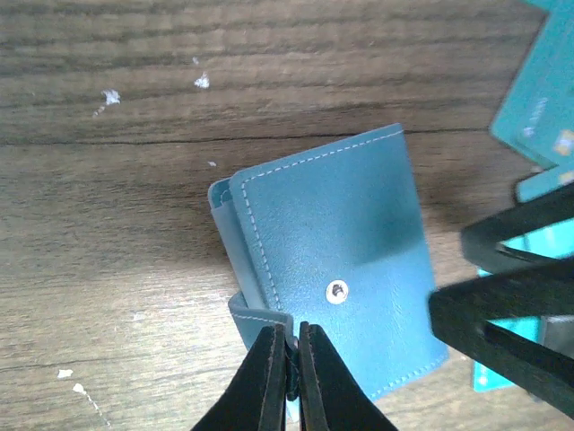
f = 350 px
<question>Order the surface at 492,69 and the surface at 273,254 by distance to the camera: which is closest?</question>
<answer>the surface at 273,254</answer>
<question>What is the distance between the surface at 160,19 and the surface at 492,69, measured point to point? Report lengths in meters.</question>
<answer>0.138 m</answer>
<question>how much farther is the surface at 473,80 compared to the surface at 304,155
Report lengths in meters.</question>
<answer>0.033 m</answer>
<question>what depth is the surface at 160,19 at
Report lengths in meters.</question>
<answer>0.125 m</answer>
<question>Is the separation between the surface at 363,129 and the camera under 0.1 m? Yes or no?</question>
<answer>no</answer>
